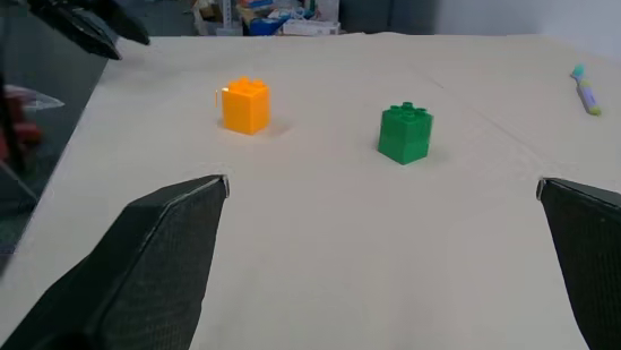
After a left-right flip of the image, is the yellow-orange cube seen at (244,99) to the left or right of the green cube seen at (405,130)?
right
Suppose the green cube seen at (405,130) gets flicked horizontally so it leaves the picture as soon as possible. Does it go left or right?
right
